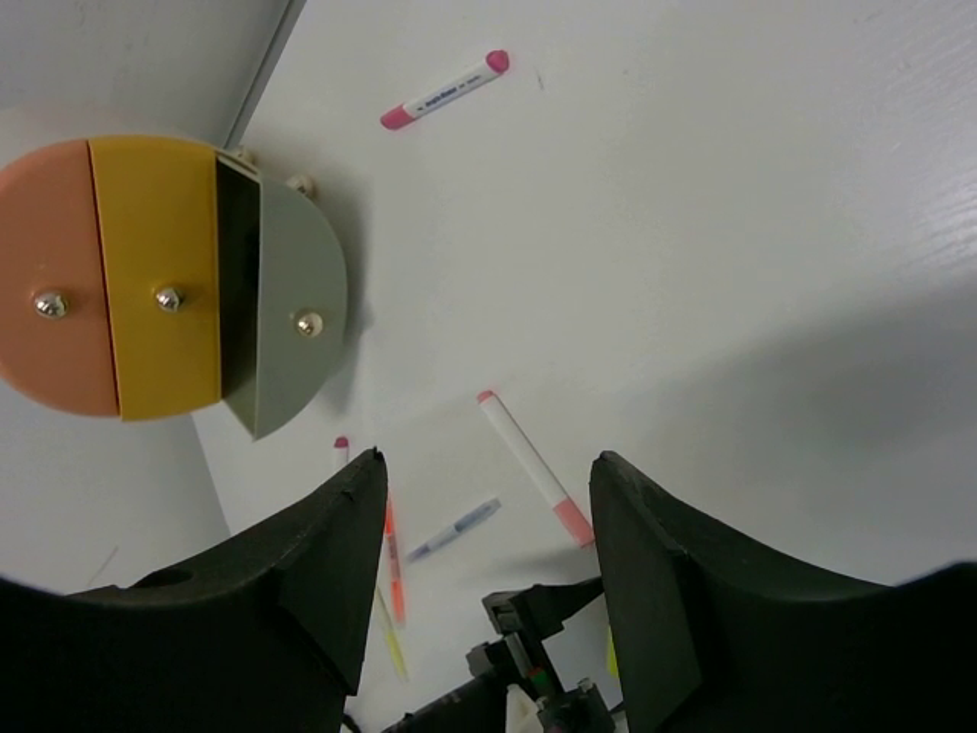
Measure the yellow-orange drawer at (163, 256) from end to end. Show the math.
Real size ~ 22.1 cm
Endpoints: (150, 136), (181, 411)
Size in the image = sqrt((181 - 150)**2 + (411 - 136)**2) = 277 px
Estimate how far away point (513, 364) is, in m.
0.396
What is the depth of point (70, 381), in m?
0.455
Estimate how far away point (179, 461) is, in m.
0.984
